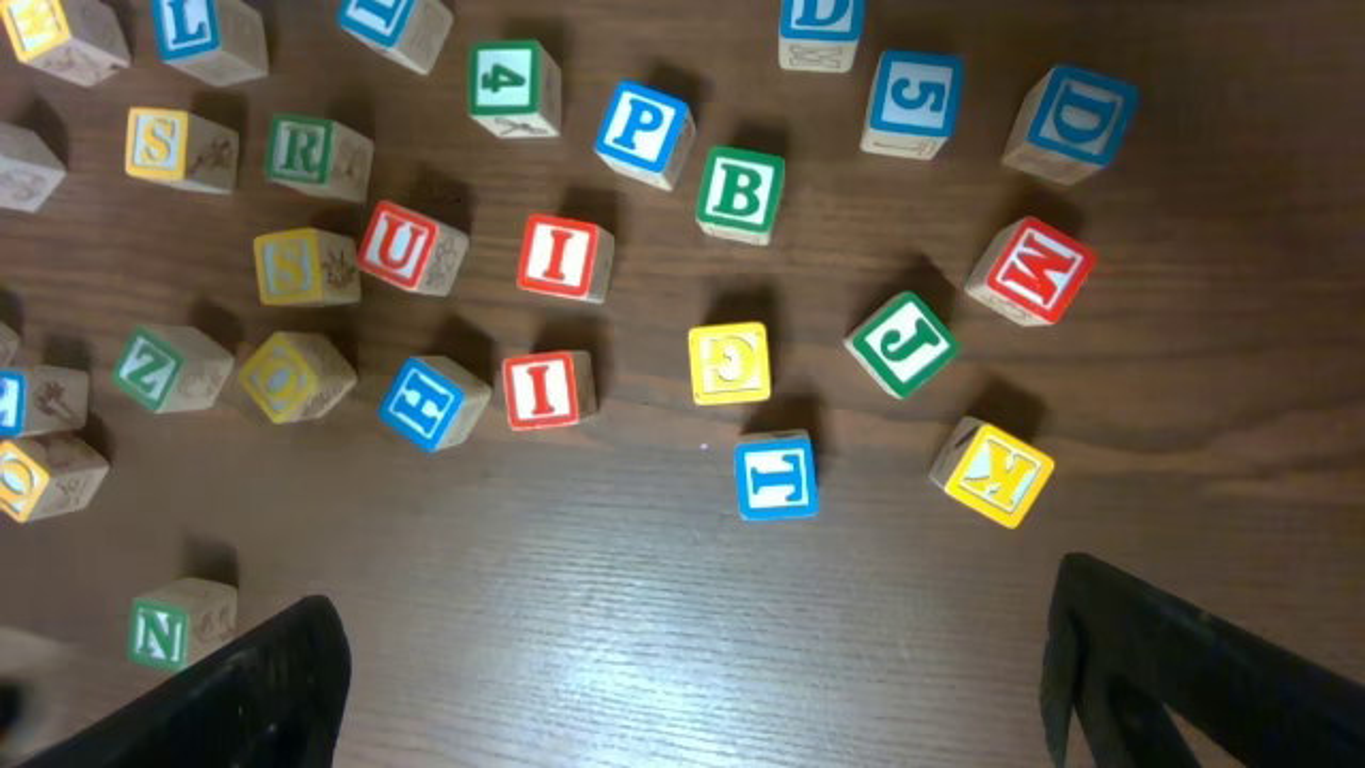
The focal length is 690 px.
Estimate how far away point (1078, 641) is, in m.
0.09
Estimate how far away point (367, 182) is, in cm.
32.2
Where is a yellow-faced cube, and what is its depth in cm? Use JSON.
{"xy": [728, 348], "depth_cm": 27.0}
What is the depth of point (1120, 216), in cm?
27.4
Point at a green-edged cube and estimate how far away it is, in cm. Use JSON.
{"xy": [903, 344], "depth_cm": 25.9}
